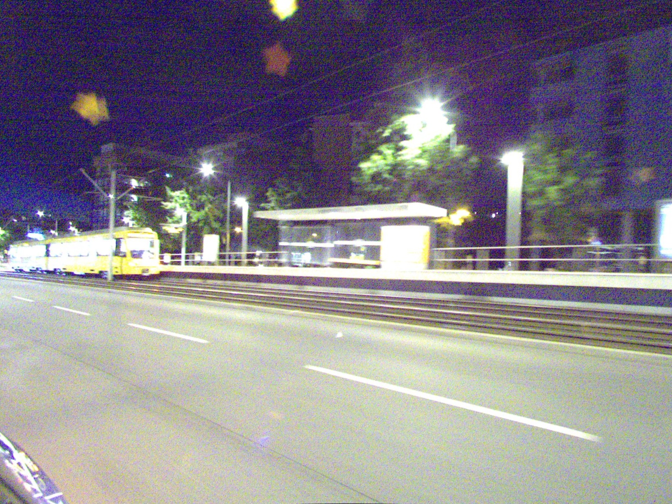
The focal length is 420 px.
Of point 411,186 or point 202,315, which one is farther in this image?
point 411,186

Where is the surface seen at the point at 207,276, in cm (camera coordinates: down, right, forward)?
(159, -841, 2795)

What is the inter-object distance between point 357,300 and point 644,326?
8532 mm

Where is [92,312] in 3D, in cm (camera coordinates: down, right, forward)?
(170, -704, 1240)

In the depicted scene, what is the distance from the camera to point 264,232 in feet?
186

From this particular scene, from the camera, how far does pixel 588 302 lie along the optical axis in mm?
12553

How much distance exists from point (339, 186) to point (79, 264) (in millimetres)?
36631

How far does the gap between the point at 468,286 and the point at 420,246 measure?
349 cm

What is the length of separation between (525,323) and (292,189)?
33483 millimetres

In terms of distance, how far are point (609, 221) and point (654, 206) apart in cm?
788

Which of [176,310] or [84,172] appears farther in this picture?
[84,172]

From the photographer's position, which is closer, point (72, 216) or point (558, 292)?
point (558, 292)

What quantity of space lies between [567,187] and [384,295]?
13.3 metres

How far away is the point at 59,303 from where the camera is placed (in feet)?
50.5

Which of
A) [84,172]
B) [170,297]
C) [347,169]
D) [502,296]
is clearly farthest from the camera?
[347,169]

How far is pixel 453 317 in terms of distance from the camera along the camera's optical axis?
10.3m

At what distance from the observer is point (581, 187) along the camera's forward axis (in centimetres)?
2363

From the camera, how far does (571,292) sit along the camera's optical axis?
506 inches

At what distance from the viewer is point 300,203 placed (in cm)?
4254

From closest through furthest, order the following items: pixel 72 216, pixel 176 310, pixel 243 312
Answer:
1. pixel 243 312
2. pixel 176 310
3. pixel 72 216

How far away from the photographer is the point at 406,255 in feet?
61.4

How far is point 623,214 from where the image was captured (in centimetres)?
3781

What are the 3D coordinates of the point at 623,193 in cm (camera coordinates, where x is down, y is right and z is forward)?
(-468, 2388, 3385)
